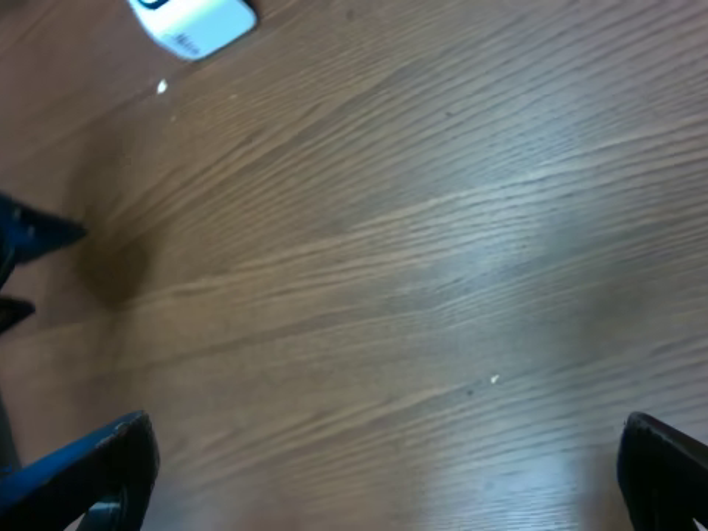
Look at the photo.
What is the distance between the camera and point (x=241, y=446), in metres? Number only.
0.516
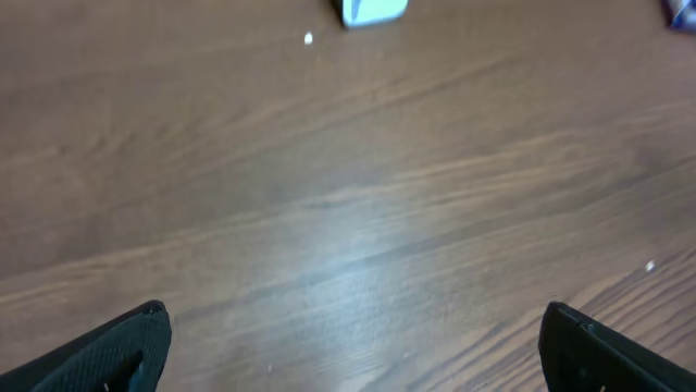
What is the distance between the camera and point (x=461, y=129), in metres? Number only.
0.399
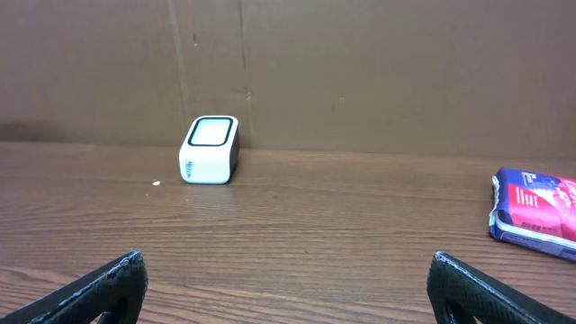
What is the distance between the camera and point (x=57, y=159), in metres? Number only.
0.636
